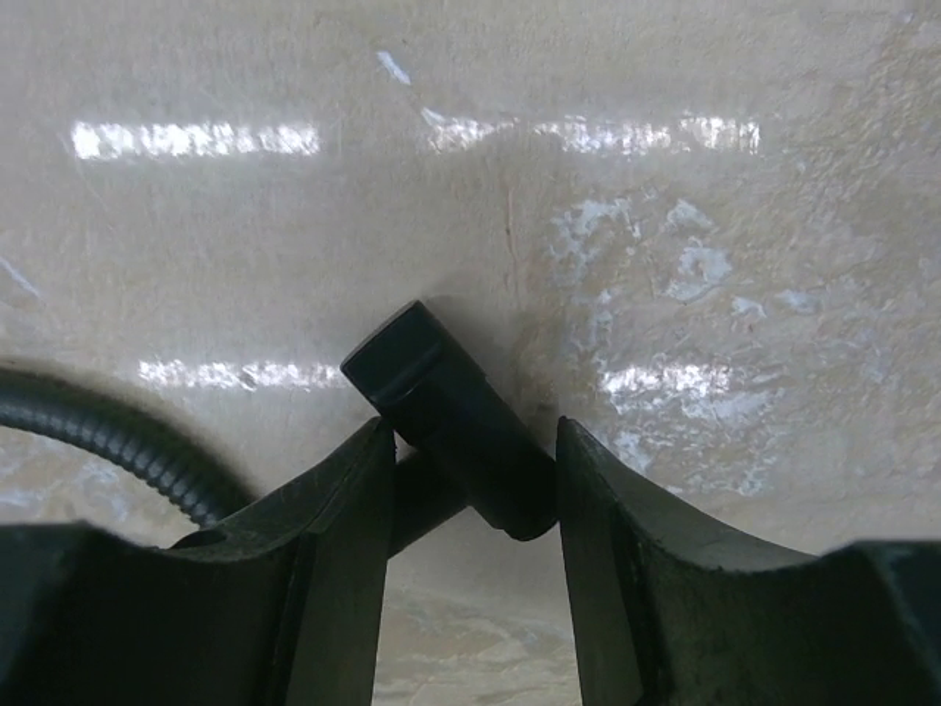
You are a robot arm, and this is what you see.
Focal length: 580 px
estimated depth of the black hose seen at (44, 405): 0.153m
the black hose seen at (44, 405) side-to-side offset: 0.116m to the left
